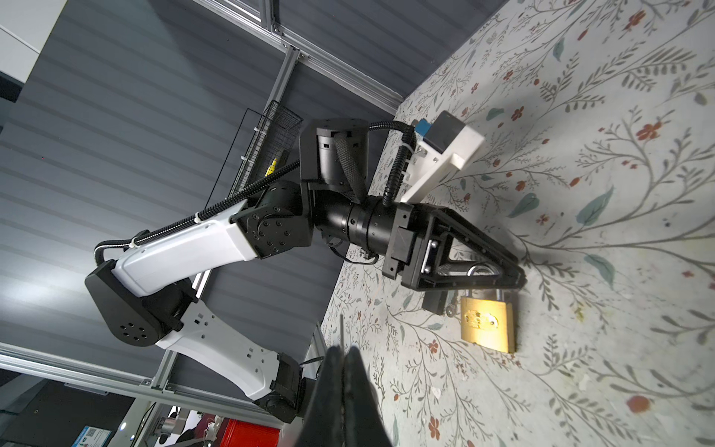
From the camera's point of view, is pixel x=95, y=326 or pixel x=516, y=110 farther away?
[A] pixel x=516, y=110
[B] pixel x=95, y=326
B
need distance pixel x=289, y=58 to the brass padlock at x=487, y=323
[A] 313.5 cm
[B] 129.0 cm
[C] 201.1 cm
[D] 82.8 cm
D
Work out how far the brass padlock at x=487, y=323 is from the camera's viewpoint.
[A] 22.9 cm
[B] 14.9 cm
A
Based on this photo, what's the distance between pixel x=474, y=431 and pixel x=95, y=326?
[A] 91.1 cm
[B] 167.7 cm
A
